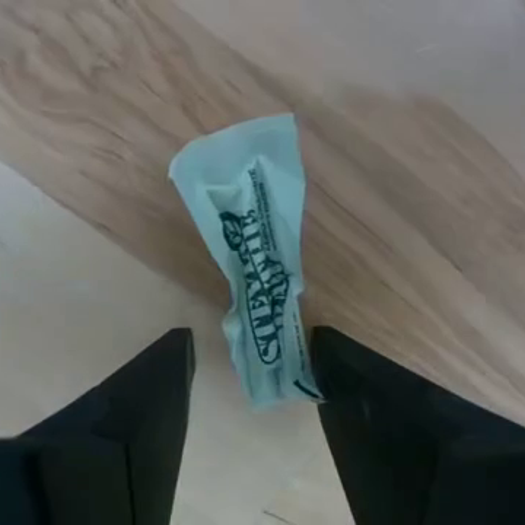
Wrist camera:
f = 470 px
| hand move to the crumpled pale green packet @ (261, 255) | right 1 mm / up 25 mm / back 4 mm |
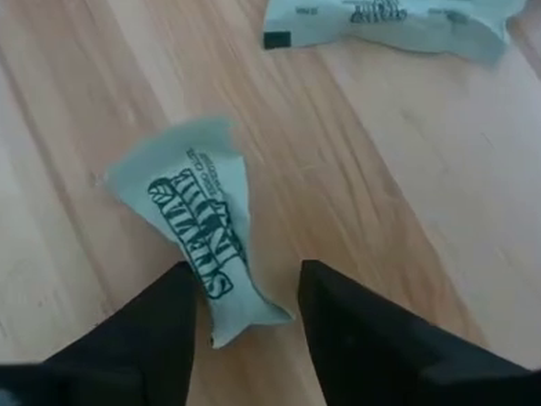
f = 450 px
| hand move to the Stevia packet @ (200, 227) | left 13 mm / up 16 mm / back 3 mm |
